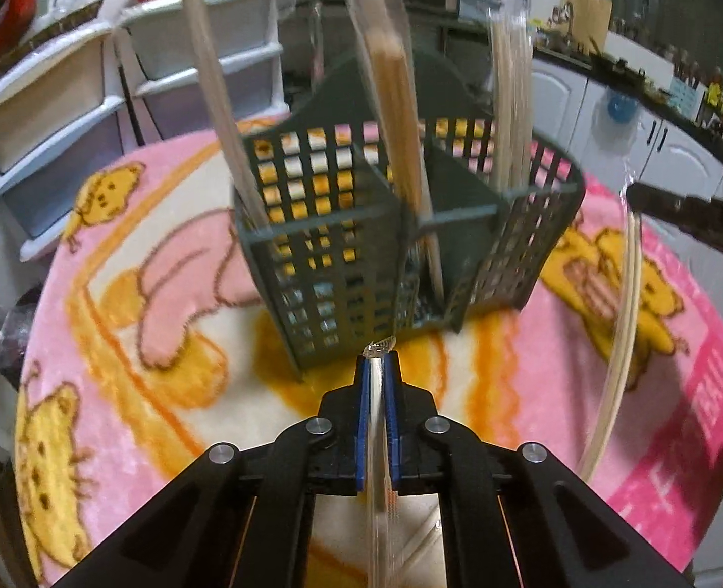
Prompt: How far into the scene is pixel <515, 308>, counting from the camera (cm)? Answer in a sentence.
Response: Pixel <515, 308> has a depth from the camera of 21.4 cm.

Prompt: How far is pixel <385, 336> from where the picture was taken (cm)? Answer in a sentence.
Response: Looking through the camera, pixel <385, 336> is about 18.3 cm away.

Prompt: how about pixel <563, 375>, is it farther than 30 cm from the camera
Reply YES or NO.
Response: NO

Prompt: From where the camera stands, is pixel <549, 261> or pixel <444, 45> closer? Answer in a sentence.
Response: Measured from the camera, the closer of pixel <549, 261> and pixel <444, 45> is pixel <549, 261>.

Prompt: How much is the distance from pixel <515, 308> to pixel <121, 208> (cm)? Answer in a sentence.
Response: Measured point to point, pixel <515, 308> and pixel <121, 208> are 46.0 cm apart.

